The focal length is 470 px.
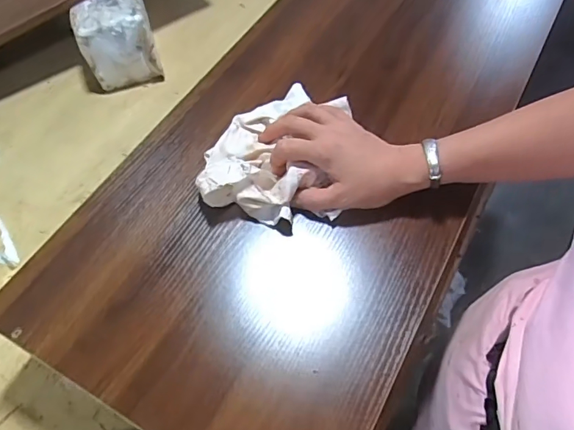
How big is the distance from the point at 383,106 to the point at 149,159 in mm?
276

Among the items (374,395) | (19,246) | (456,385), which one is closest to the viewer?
(374,395)

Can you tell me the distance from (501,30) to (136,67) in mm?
659

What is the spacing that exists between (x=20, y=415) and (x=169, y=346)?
21.1cm

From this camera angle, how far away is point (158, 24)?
85.9 cm

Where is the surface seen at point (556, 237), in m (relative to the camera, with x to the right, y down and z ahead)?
(0.723, 0.061, 1.235)

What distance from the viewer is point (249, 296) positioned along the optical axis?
42.2cm

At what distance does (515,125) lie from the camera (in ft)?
1.353

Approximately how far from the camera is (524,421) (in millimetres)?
255

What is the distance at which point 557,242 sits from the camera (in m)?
1.243

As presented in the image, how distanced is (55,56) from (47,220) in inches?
12.19

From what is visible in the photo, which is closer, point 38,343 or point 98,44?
point 38,343

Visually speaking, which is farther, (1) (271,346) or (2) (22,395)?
(2) (22,395)

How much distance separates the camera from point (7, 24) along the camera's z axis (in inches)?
25.01

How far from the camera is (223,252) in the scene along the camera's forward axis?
447mm

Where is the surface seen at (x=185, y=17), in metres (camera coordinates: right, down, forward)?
(-0.180, -0.349, 0.844)

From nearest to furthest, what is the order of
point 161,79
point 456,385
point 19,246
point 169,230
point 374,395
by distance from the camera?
point 374,395
point 456,385
point 169,230
point 19,246
point 161,79

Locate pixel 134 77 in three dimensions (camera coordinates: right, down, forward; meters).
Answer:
(-0.235, -0.212, 0.736)

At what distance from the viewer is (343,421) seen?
0.358 m

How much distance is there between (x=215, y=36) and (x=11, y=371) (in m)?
0.606

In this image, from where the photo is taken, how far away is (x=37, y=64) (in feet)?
2.517

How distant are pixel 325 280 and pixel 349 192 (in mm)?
85

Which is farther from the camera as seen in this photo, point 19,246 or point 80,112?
point 80,112
